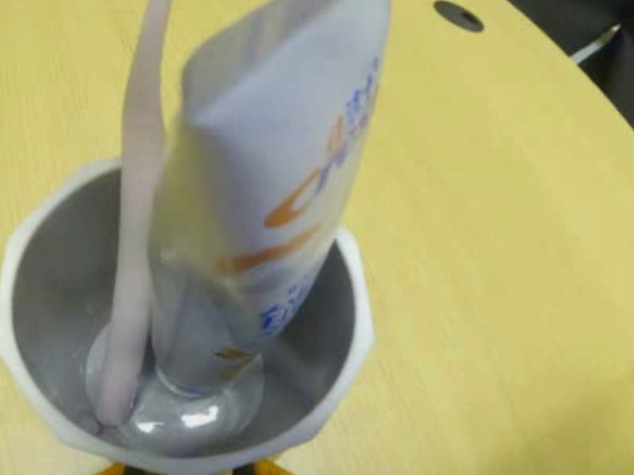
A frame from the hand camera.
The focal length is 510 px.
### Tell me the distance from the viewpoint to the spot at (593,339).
roughly 29.5 cm

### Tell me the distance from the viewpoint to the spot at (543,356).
roughly 27.3 cm

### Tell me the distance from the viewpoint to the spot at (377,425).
roughly 22.2 cm

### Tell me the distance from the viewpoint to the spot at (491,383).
roughly 25.2 cm

